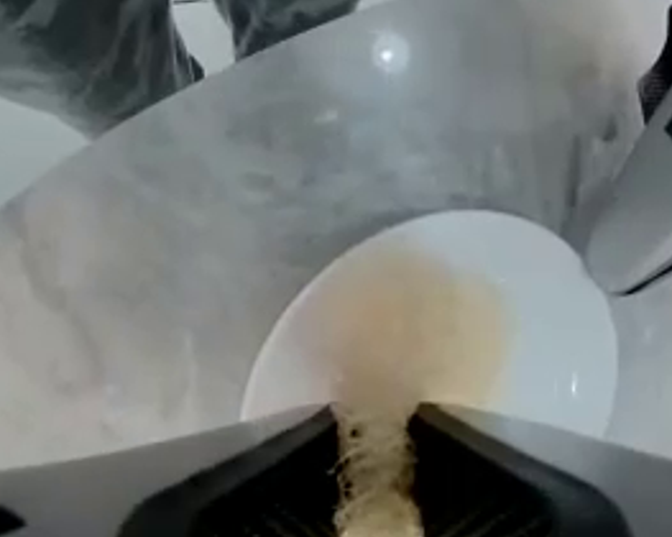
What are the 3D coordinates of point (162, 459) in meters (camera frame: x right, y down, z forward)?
(-0.034, 0.038, 0.072)

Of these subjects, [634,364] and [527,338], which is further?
[634,364]

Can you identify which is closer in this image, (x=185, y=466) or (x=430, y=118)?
(x=185, y=466)

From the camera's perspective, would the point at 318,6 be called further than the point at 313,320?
Yes

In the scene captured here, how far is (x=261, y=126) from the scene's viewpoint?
0.12 meters

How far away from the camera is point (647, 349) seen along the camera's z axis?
0.16 meters

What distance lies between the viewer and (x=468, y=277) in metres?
0.13

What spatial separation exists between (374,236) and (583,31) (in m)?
0.14

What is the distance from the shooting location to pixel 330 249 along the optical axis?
12.5 cm

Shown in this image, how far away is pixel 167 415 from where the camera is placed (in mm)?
123

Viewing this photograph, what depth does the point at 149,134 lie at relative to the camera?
110 mm

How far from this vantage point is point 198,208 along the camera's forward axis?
0.12 metres

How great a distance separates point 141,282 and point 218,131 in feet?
0.17

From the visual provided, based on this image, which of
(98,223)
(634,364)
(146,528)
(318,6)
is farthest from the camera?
(318,6)

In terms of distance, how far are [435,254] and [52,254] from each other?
0.12m

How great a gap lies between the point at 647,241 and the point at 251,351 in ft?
0.43

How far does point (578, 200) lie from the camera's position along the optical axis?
141 millimetres

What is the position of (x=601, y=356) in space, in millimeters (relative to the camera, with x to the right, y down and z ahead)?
(112, 42, 143)

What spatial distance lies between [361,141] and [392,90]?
0.071ft

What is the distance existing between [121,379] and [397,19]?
153mm

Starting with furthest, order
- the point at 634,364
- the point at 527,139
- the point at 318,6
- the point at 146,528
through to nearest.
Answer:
1. the point at 318,6
2. the point at 634,364
3. the point at 527,139
4. the point at 146,528

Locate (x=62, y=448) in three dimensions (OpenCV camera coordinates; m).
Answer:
(-0.094, 0.064, 0.118)

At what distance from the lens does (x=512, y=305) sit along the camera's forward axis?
0.13 m
